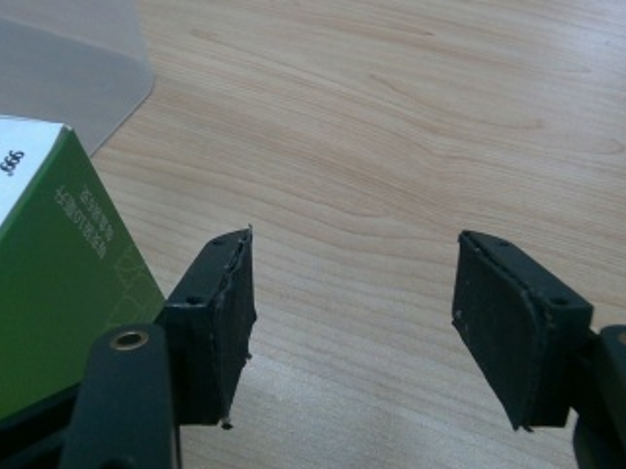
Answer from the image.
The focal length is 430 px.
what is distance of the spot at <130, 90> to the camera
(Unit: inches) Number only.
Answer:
9.1
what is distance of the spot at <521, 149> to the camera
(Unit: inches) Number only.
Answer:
8.5
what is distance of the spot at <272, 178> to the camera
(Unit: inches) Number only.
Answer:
7.9
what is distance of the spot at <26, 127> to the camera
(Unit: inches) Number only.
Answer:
3.4
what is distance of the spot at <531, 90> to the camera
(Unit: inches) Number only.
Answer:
9.6
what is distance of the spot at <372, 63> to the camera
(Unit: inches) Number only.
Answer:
9.9
